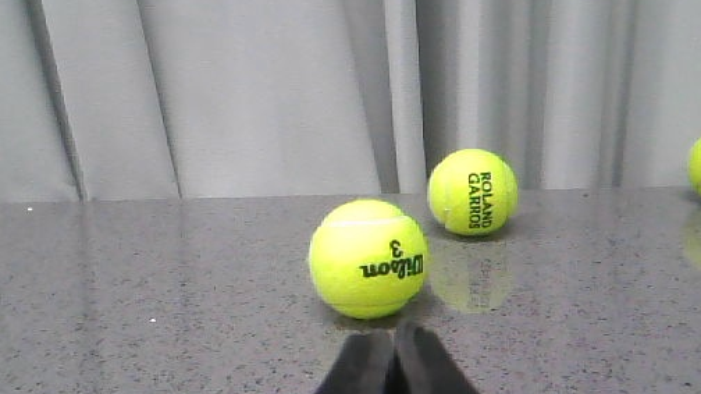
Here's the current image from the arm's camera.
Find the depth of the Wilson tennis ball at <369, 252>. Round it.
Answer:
0.36 metres
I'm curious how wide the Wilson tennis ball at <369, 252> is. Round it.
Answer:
0.07 metres
